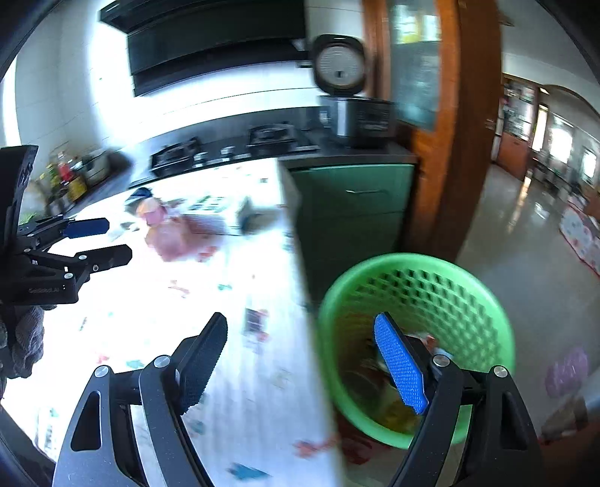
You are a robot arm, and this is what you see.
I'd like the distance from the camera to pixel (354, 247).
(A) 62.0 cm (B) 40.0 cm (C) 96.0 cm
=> C
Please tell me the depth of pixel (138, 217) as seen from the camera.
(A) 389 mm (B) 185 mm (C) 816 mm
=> A
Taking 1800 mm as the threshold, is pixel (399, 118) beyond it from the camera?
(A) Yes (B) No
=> B
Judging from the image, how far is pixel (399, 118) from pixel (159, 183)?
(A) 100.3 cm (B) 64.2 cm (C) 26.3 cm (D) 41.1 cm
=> A
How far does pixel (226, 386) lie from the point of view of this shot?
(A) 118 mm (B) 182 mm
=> B
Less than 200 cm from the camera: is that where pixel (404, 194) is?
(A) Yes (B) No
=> A
